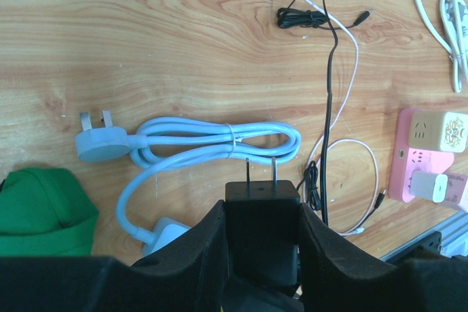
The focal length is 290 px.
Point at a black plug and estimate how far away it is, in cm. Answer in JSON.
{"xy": [262, 198], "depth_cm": 12.7}
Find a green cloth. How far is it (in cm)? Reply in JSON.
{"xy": [34, 204], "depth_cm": 19.6}
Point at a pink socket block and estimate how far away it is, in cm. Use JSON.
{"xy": [414, 167], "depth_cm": 47.1}
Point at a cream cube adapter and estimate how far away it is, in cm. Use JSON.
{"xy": [439, 132], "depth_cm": 40.6}
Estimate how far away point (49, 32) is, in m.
0.209
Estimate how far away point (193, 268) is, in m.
0.069
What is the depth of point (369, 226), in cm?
48.1
